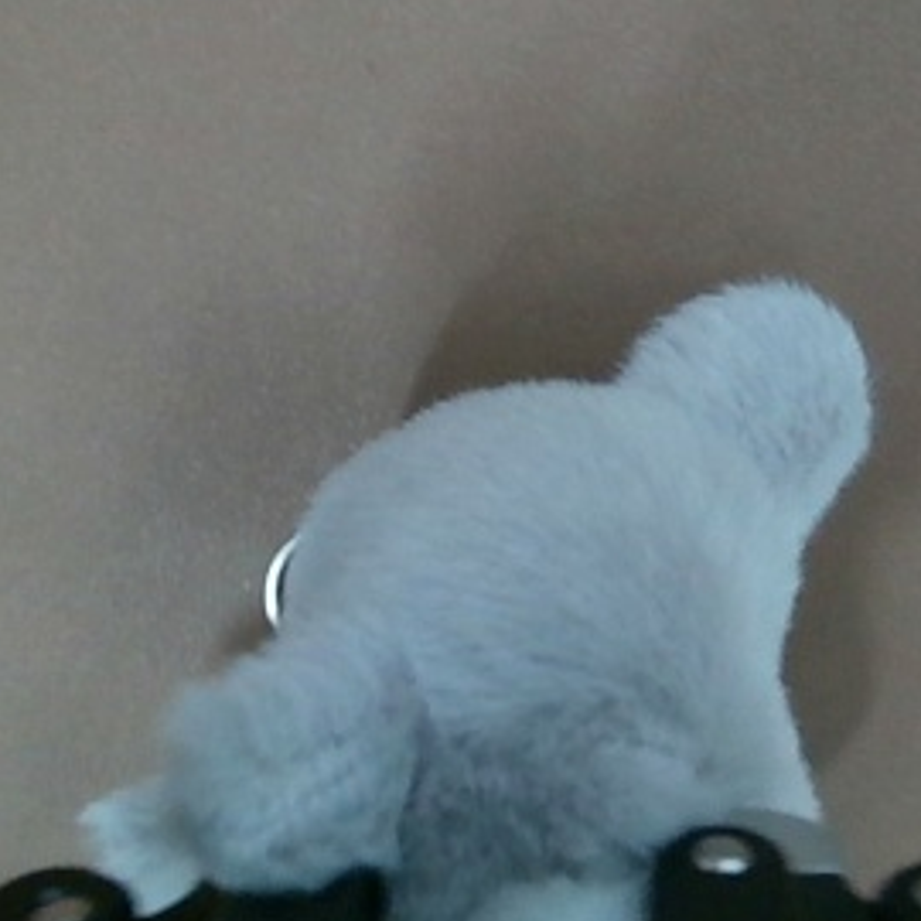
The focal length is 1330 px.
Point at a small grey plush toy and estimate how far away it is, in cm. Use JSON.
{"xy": [520, 673], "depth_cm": 11.7}
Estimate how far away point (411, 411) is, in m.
0.18
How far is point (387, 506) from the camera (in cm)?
13.1
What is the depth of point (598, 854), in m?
0.11
